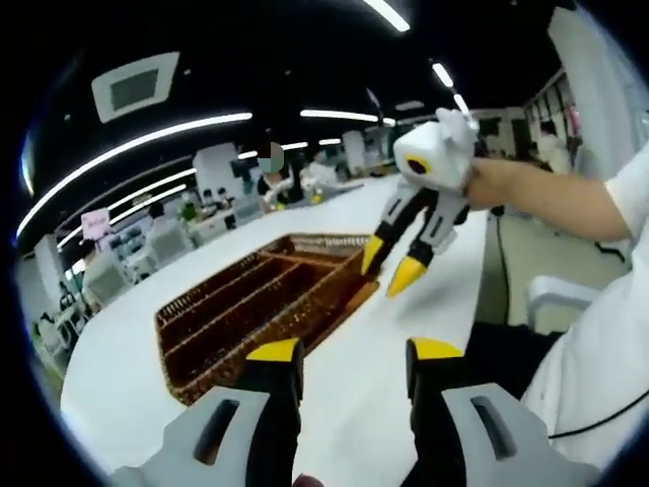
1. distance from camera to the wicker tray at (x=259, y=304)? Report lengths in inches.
About 10.3 inches.
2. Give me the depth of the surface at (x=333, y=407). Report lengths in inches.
About 5.6 inches.
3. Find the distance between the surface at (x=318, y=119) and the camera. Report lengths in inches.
About 134.0 inches.
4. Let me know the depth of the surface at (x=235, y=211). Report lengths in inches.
About 98.8 inches.
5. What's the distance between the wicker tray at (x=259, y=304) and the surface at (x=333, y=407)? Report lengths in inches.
About 6.6 inches.
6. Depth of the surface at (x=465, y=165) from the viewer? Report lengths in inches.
About 7.1 inches.
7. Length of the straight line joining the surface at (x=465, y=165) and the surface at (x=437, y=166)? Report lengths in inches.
About 1.4 inches.
